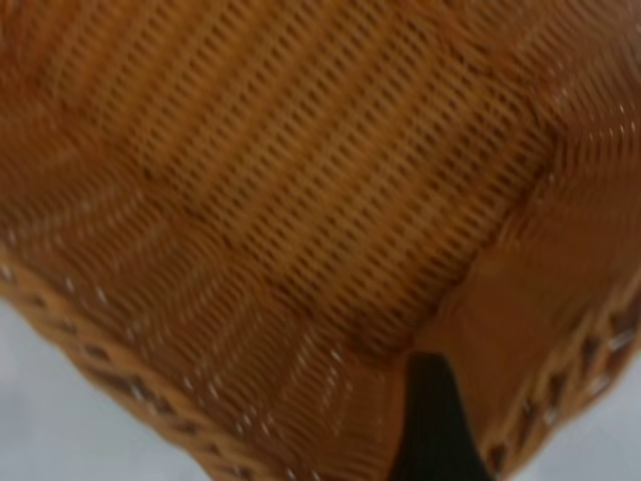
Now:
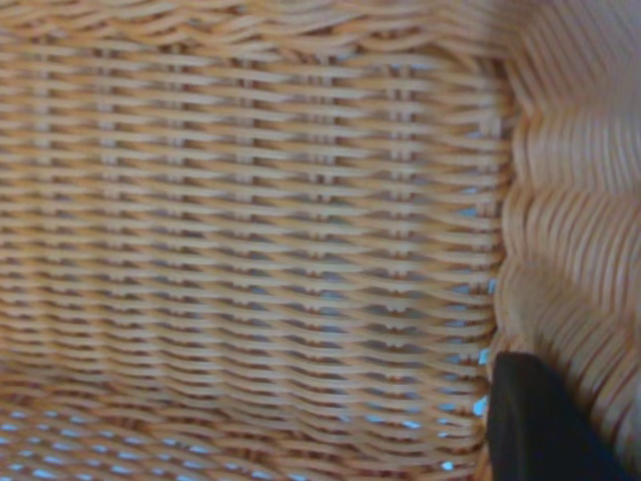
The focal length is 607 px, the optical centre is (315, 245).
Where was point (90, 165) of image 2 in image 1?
out of view
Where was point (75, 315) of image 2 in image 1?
out of view
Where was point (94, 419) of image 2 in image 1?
out of view
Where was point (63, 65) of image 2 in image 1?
out of view
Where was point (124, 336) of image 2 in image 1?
out of view
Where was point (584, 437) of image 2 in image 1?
on the gripper
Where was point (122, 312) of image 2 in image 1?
out of view
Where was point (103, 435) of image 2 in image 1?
out of view
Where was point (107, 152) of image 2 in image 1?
out of view
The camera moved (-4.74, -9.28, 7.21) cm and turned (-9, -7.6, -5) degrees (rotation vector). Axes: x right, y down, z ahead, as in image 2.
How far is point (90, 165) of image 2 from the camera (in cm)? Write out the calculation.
Same point in image 1: out of view, so can't triangulate
Estimated depth ≈ 20.9 cm
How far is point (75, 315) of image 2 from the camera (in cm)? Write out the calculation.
Same point in image 1: out of view, so can't triangulate
Estimated depth ≈ 22.3 cm
